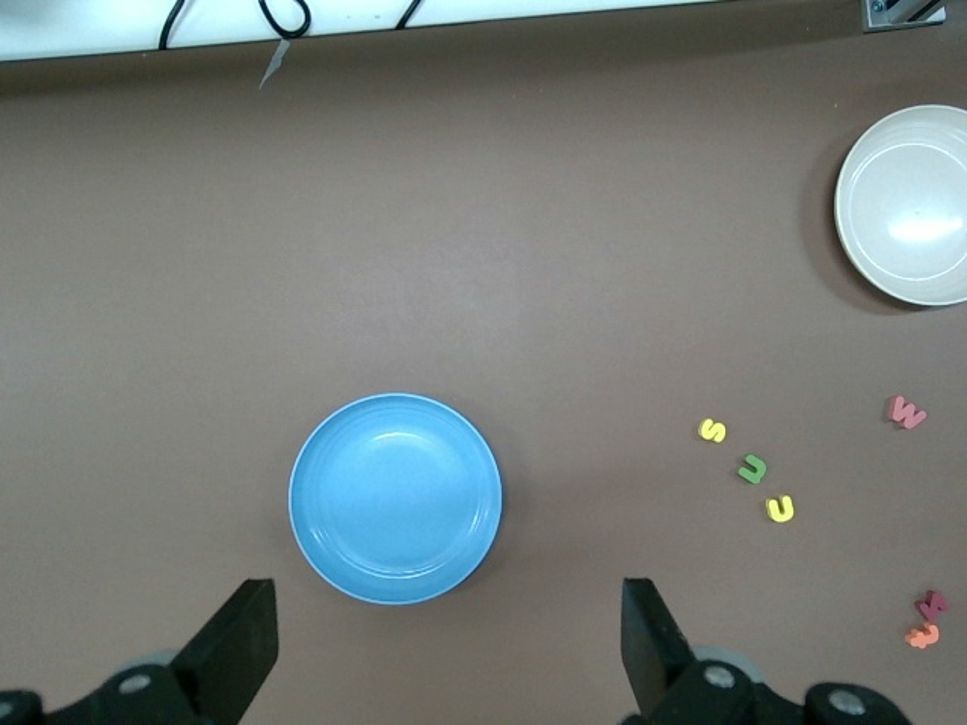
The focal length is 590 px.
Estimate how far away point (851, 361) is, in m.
0.588
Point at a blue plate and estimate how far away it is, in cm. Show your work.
Pixel: (395, 490)
Edge pixels: (290, 499), (500, 499)
Span in pixels = 500 - 290 = 210 px
Real span ≈ 19.7 cm
Distance = focal length · real span / span in pixels = 590 · 19.7 / 210 = 55.3 cm
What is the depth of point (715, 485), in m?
0.582
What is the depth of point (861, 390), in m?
0.588
